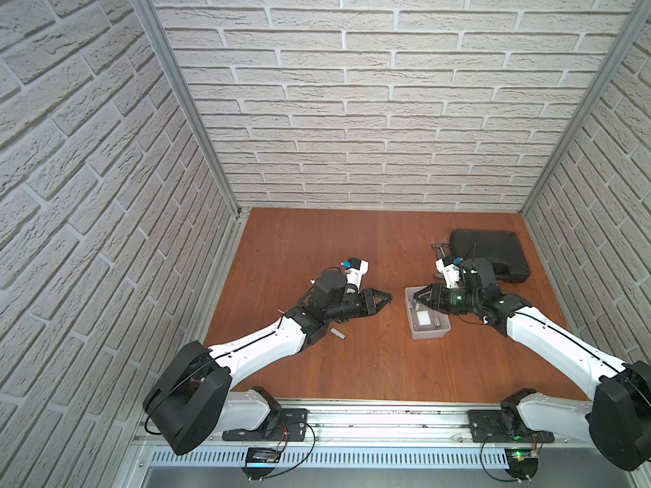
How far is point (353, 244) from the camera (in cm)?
112.8
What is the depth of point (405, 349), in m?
0.881
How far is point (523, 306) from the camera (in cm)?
59.9
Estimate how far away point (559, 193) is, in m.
1.053
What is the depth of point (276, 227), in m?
1.177
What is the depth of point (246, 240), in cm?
114.4
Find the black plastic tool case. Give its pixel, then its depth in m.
(467, 246), 1.067 m
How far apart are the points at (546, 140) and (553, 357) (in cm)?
79.9
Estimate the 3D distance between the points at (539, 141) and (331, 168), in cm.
72.3
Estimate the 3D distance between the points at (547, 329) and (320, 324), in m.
0.428
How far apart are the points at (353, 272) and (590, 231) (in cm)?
72.8
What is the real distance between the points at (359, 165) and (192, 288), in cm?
70.0
